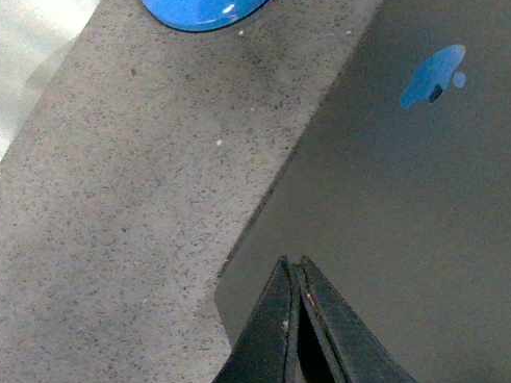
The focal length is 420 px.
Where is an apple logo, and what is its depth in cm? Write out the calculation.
Pixel: (433, 77)
Endpoints: (424, 59), (441, 93)
Size in the image = sqrt((441 - 424)^2 + (93 - 59)^2) = 38 px
Real size ≈ 2.4 cm
Depth = focal length * real size / size in the image = 420 * 2.4 / 38 = 26.5 cm
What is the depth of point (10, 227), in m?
0.345
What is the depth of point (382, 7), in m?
0.277
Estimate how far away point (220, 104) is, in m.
0.305
